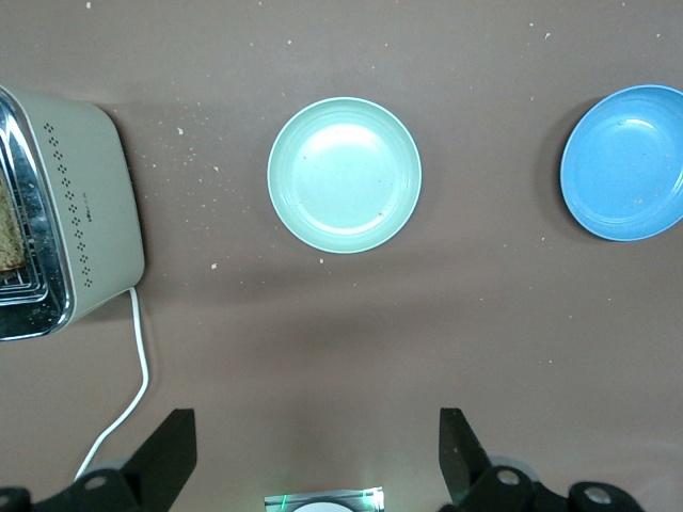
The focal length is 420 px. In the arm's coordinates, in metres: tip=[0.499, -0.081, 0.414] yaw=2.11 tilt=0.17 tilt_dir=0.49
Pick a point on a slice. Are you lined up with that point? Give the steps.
Slice: at (11, 235)
Spot straight below the gripper: (339, 227)
Error right in the picture ≈ -0.308 m
Error up in the picture ≈ 0.031 m
Picture right, in the arm's axes = (cos(yaw), sin(yaw)) = (cos(2.11), sin(2.11)) = (-0.513, 0.858)
Picture up, in the arm's axes = (-sin(yaw), cos(yaw)) = (-0.858, -0.513)
Move = error right · picture right + error up · picture up = -0.308 · (-0.513, 0.858) + 0.031 · (-0.858, -0.513) = (0.131, -0.280) m
New position = tip + move = (0.499, -0.081) + (0.131, -0.280) = (0.630, -0.361) m
Distance to move = √(0.131² + (-0.280)²) = 0.309 m
Lined up (within 0.02 m)? 0.309 ≥ 0.02, so no
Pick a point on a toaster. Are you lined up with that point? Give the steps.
Toaster: at (69, 197)
Spot straight below the gripper: (339, 227)
Error right in the picture ≈ -0.267 m
Error up in the picture ≈ 0.063 m
Picture right, in the arm's axes = (cos(yaw), sin(yaw)) = (cos(2.11), sin(2.11)) = (-0.513, 0.858)
Picture up, in the arm's axes = (-sin(yaw), cos(yaw)) = (-0.858, -0.513)
Move = error right · picture right + error up · picture up = -0.267 · (-0.513, 0.858) + 0.063 · (-0.858, -0.513) = (0.083, -0.261) m
New position = tip + move = (0.499, -0.081) + (0.083, -0.261) = (0.582, -0.342) m
Distance to move = √(0.083² + (-0.261)²) = 0.274 m
Lined up (within 0.02 m)? 0.274 ≥ 0.02, so no
